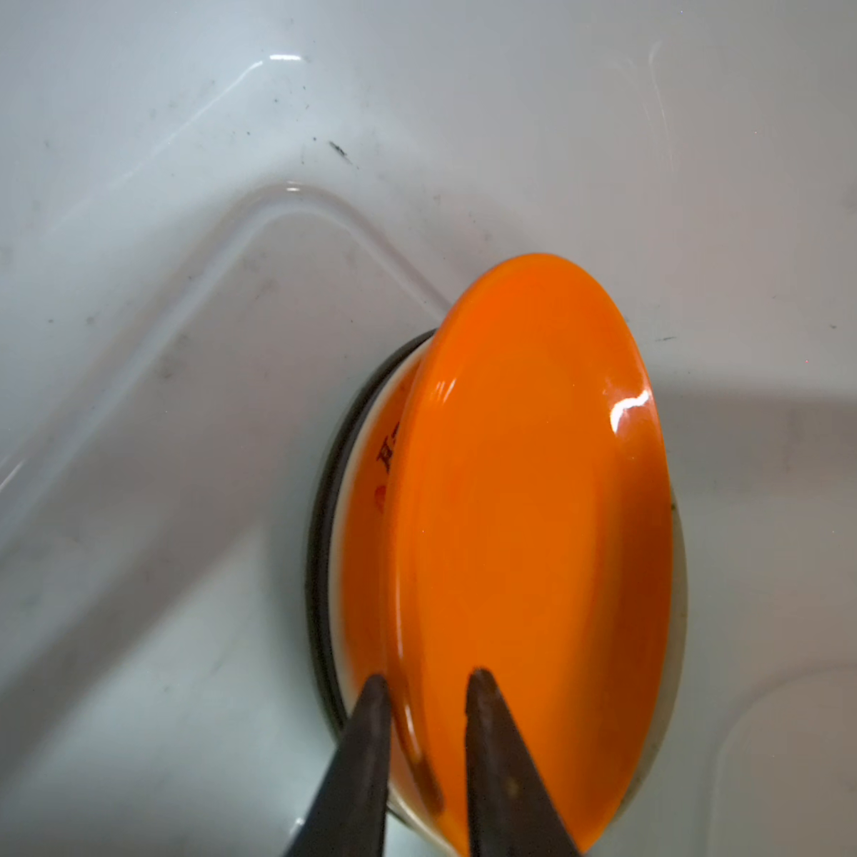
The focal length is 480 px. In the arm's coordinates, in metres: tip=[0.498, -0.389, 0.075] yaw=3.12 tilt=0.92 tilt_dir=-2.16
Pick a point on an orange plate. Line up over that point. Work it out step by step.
Orange plate: pixel (532, 520)
Where the gripper would land: (321, 657)
Gap right in the image ≈ 0.054 m
Gap up in the image ≈ 0.035 m
Image right, in the arm's axes = (cos(yaw), sin(yaw)) = (cos(3.12), sin(3.12)) = (-1.000, 0.022)
Image up, in the arm's axes = (-sin(yaw), cos(yaw)) = (-0.022, -1.000)
Move = gap right · image right + gap up · image up = 0.054 · (-1.000, 0.022) + 0.035 · (-0.022, -1.000) = (-0.055, -0.034) m
New position = tip + move = (0.498, -0.389) + (-0.055, -0.034) = (0.443, -0.423) m
Distance to move = √((-0.055)² + (-0.034)²) = 0.065 m
Already lined up (within 0.02 m)? 0.065 ≥ 0.02, so no
